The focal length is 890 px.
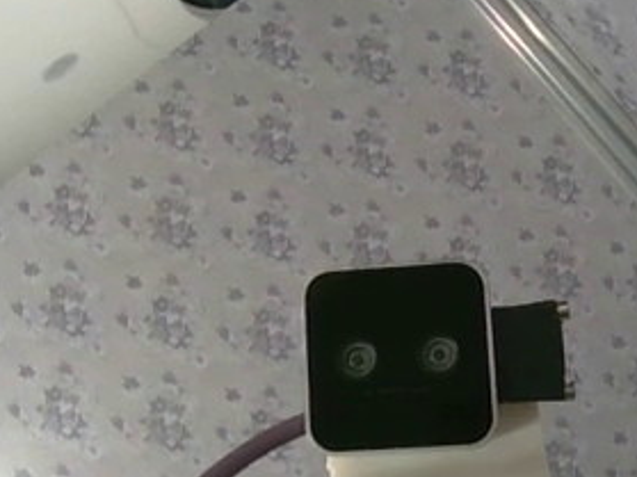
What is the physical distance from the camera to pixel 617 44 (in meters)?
0.715

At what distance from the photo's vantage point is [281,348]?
79.1 cm

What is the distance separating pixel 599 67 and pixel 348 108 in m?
0.228

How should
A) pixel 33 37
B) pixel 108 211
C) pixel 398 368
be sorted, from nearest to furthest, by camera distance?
pixel 398 368 → pixel 108 211 → pixel 33 37

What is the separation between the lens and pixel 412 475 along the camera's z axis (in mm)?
199

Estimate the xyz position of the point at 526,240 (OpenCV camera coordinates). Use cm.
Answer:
(19.1, 0.2, 80.2)

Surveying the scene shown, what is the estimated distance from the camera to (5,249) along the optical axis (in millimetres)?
804

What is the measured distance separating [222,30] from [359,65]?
127mm

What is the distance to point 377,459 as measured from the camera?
0.660 ft

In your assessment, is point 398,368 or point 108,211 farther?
point 108,211

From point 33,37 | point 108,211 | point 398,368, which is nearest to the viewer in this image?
point 398,368

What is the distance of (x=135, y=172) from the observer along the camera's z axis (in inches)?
32.01

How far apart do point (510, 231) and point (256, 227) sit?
0.228 meters

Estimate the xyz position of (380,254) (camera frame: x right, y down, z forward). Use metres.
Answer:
(0.057, 0.015, 0.802)

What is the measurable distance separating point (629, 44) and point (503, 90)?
0.474ft

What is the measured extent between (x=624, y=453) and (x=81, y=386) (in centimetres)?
48.1

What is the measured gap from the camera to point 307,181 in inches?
31.96

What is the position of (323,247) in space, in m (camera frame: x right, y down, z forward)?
(0.006, 0.009, 0.803)

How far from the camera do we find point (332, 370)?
0.201m

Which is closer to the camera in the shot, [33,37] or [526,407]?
[526,407]

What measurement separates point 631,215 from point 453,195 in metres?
0.168

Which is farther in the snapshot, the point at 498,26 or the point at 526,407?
the point at 498,26

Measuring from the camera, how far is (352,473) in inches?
7.92
